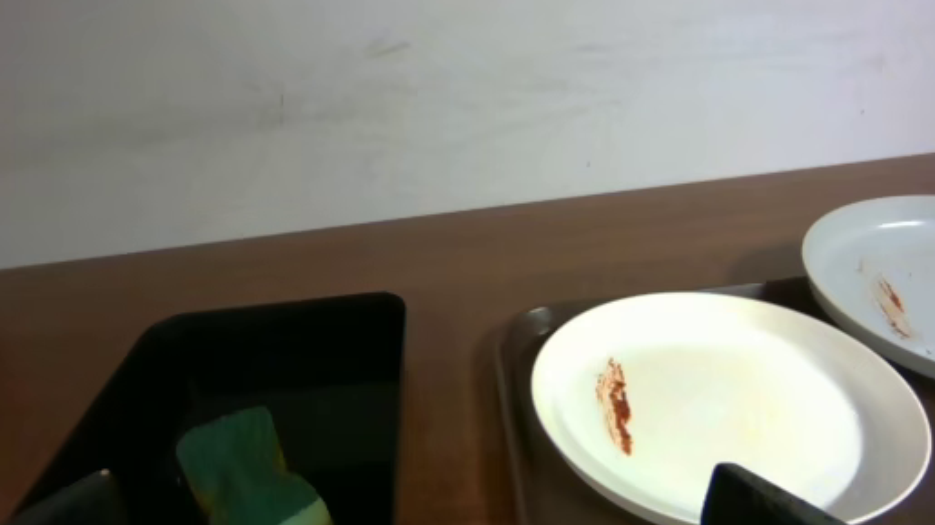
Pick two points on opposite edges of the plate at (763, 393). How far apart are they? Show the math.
True size ≈ 18.5 cm
Edges: (541, 424), (916, 398)
Apparent size = √((916 - 541)² + (424 - 398)²) = 376 px
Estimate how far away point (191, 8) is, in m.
0.533
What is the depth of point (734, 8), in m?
0.524
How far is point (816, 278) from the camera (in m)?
0.369
